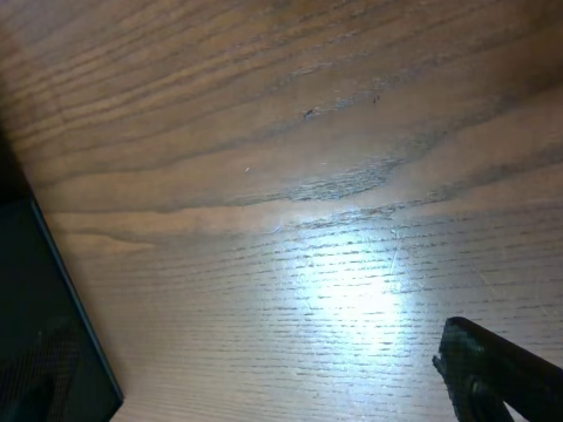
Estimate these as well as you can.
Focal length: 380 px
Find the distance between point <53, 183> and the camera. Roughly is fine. 23 centimetres
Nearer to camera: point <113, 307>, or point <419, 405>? point <419, 405>
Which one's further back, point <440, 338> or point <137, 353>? point <137, 353>
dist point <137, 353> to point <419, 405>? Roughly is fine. 19 centimetres
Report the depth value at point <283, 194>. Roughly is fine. 18 centimetres
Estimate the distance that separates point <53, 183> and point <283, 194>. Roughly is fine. 16 centimetres
